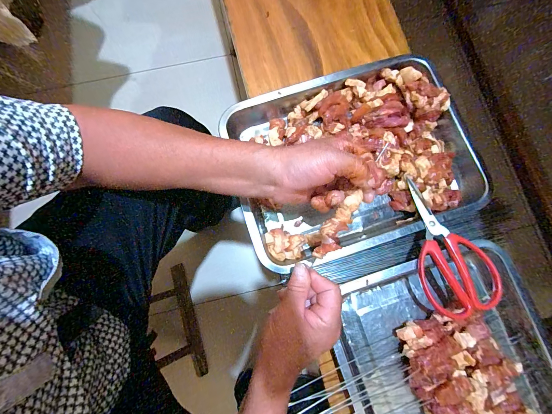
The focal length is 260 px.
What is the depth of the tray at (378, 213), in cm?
38.8
